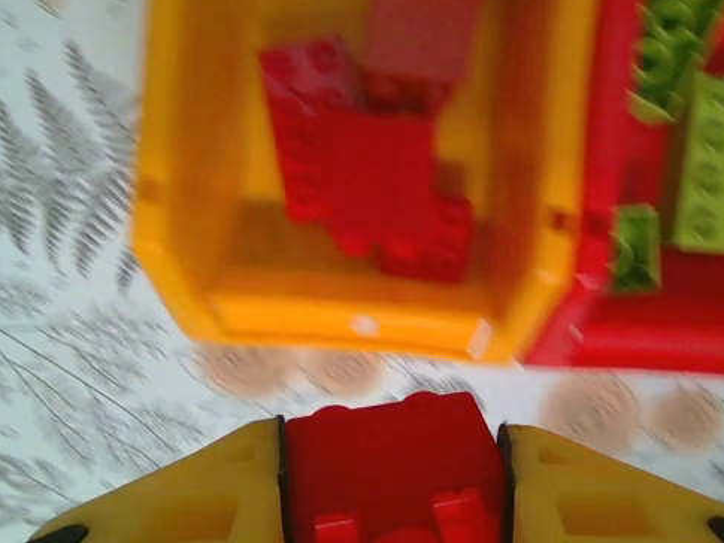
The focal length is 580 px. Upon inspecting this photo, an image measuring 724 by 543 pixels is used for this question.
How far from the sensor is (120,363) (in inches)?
9.74

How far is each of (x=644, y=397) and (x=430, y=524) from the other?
20.5cm

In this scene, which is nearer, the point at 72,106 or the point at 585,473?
the point at 585,473

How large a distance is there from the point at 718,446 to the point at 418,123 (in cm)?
19.5

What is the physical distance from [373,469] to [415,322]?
0.402 ft

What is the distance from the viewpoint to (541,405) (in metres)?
0.244

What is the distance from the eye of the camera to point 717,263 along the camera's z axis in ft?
0.743

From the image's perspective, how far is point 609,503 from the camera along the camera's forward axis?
0.228ft

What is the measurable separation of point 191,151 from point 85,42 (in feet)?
0.322

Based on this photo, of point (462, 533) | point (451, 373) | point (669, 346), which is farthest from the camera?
point (451, 373)

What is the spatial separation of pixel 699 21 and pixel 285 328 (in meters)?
0.184

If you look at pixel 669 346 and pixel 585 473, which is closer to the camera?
pixel 585 473

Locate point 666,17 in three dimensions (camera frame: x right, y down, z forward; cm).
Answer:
(10.9, -9.1, 19.9)

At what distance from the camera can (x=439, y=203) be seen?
0.689 feet

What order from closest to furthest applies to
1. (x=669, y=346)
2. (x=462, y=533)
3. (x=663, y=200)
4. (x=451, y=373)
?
(x=462, y=533) < (x=669, y=346) < (x=663, y=200) < (x=451, y=373)

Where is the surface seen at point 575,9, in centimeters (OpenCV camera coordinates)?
(5.6, -6.9, 14.7)

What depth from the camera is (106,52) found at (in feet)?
0.752

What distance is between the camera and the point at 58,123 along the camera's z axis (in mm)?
234

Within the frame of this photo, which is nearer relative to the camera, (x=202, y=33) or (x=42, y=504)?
(x=202, y=33)

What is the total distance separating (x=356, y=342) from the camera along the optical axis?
209 millimetres

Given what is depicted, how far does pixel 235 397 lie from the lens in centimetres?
24.8

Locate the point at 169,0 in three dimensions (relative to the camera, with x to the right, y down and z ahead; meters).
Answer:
(-0.051, -0.071, 0.151)

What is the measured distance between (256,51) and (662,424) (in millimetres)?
228
